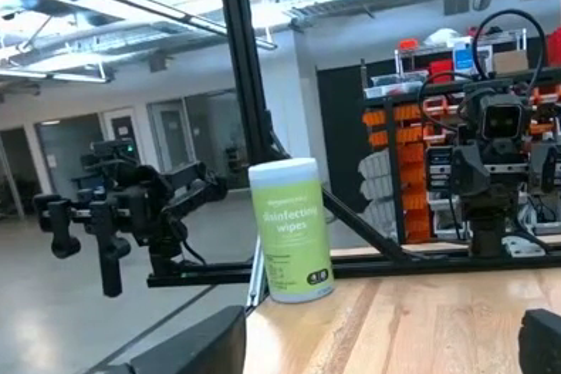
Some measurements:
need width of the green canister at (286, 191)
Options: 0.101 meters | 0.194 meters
0.101 meters

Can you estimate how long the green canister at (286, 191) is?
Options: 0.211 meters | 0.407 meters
0.211 meters

